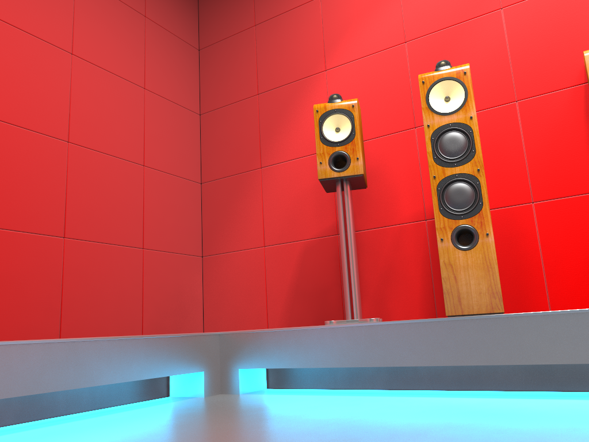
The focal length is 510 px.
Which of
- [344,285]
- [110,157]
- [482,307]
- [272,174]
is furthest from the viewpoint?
[272,174]

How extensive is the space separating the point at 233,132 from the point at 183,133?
33cm

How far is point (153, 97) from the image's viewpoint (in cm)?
320

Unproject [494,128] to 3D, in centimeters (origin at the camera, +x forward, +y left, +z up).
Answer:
(247, -97, 45)

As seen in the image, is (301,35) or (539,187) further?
(301,35)

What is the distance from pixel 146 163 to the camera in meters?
3.06

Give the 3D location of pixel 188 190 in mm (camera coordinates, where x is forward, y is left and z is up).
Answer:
(3335, 694, 201)

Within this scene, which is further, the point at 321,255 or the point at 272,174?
the point at 272,174

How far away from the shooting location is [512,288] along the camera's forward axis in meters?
2.32

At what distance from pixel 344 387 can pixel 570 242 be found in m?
1.17

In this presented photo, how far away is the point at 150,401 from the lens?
2004 millimetres

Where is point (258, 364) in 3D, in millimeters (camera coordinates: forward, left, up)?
(2041, 144, -572)

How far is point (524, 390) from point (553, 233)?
848 mm

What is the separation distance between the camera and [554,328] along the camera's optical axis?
1.51 m

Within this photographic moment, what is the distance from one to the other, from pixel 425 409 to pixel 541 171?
4.56 ft

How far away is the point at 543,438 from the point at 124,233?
92.5 inches

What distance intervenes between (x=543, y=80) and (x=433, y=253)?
0.96m

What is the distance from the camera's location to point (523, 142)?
7.85 ft

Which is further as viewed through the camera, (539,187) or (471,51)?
(471,51)

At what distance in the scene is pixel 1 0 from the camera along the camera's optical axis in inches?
95.7

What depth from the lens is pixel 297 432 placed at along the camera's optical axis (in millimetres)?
1212

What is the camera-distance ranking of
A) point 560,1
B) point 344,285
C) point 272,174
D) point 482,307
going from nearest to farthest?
1. point 482,307
2. point 344,285
3. point 560,1
4. point 272,174

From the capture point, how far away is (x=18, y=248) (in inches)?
90.9
